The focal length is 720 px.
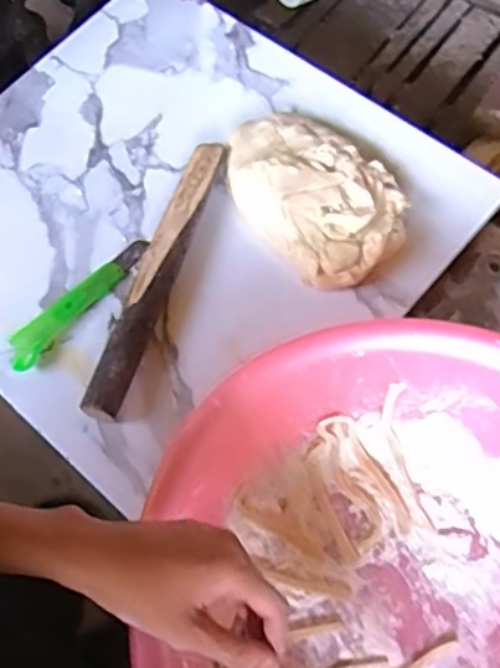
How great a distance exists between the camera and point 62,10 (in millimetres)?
1034

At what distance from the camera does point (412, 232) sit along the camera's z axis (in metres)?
0.736

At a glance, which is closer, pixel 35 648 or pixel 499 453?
pixel 35 648

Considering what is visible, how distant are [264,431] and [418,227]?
277 millimetres

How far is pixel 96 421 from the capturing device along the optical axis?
637 mm

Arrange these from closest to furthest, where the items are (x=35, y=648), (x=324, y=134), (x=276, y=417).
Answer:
(x=35, y=648)
(x=276, y=417)
(x=324, y=134)

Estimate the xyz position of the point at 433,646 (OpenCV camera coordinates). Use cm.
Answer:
(13.8, 24.6, 61.8)

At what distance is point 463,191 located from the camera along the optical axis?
0.761 metres

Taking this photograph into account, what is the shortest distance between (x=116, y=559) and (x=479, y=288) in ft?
1.487

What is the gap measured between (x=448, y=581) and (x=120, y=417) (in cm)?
30.1

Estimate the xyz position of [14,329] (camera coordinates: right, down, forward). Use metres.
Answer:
(-0.229, -0.004, 0.663)

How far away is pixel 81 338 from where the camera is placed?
664 mm

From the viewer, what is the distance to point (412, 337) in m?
0.591

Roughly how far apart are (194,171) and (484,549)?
42.4 cm

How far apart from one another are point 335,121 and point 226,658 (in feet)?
1.806

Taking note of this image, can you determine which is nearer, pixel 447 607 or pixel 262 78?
pixel 447 607

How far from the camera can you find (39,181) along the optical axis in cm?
72.5

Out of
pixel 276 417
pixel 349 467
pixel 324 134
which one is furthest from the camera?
pixel 324 134

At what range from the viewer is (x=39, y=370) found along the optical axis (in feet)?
2.130

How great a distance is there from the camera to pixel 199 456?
546mm

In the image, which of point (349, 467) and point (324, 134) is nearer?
point (349, 467)

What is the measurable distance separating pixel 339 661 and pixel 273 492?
0.137 meters

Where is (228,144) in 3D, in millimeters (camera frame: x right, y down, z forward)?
(-26, -194, 738)
